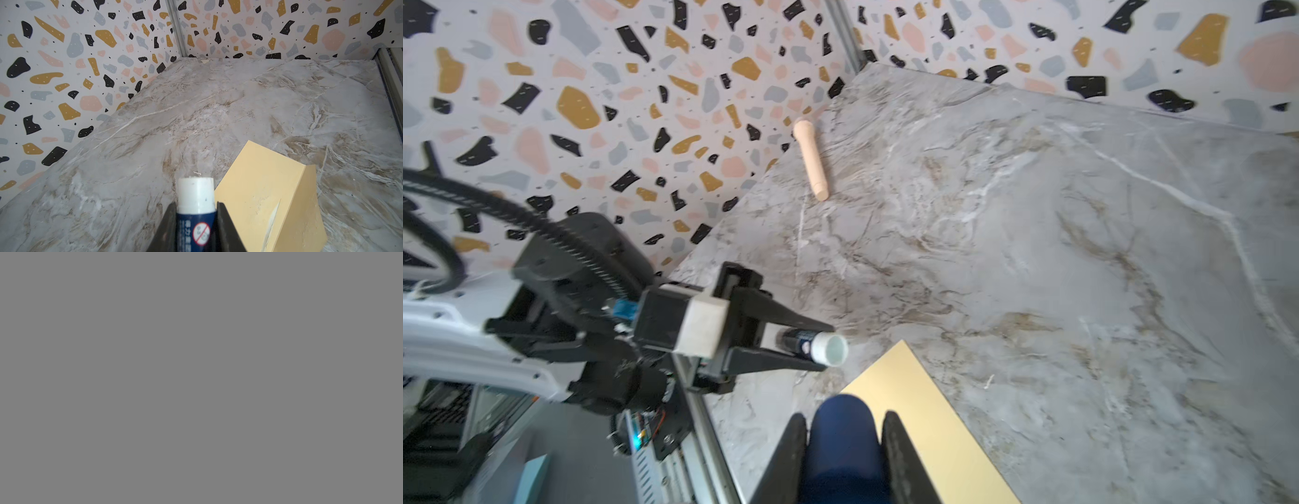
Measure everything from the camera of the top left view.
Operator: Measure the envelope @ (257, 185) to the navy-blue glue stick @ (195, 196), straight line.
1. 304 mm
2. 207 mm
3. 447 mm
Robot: 2
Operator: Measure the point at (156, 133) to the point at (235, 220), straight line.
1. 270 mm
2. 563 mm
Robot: 1
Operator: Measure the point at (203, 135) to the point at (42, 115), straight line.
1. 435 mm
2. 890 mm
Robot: 1
